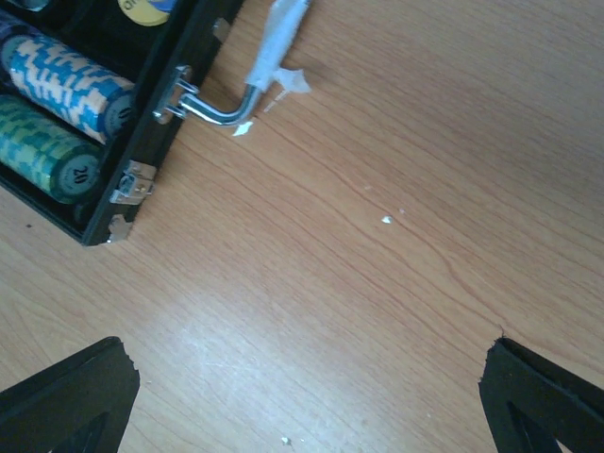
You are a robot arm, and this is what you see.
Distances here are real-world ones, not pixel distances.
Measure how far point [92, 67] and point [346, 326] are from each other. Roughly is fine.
approx 20 centimetres

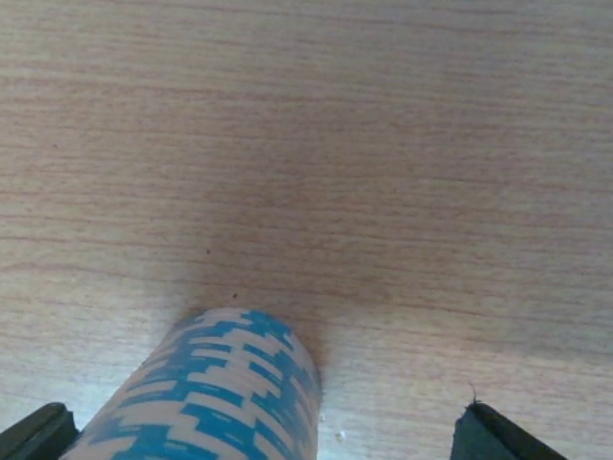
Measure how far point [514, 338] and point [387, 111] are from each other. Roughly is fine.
approx 6 centimetres

